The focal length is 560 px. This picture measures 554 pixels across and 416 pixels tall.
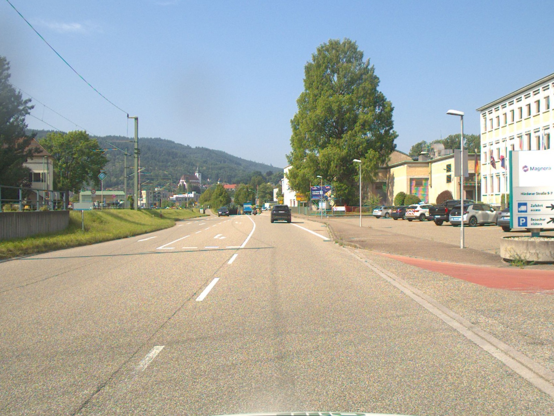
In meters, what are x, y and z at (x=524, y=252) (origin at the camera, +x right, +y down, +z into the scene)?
(6.51, 1.10, 14.54)

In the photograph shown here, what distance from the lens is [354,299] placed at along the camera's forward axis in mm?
9394

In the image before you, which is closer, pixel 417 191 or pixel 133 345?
pixel 133 345

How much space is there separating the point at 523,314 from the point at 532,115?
158 ft

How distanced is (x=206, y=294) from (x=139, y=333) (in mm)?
3051

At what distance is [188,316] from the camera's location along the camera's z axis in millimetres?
7983

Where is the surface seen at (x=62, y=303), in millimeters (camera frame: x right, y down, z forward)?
(-3397, 1440, 8971)

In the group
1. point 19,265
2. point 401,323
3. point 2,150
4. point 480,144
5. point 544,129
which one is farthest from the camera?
point 480,144

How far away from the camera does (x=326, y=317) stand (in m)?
7.92

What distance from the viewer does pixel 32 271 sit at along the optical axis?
1366 centimetres

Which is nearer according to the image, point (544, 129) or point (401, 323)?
point (401, 323)

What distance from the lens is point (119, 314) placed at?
8.03m

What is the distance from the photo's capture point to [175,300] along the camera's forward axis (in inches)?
365

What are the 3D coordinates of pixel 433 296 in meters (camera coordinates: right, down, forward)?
(2.71, 1.47, 9.64)

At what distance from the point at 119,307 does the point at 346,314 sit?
3.44 m

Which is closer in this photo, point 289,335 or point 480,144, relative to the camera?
point 289,335

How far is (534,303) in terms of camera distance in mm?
8676

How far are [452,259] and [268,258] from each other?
5326 millimetres

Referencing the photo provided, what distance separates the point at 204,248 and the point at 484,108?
49601 millimetres

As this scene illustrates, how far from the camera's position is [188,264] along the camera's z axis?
15.1 m

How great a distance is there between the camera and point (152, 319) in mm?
7698

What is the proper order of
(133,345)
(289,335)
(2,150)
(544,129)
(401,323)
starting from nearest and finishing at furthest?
(133,345) → (289,335) → (401,323) → (544,129) → (2,150)

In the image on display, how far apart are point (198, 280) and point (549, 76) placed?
44.7 m
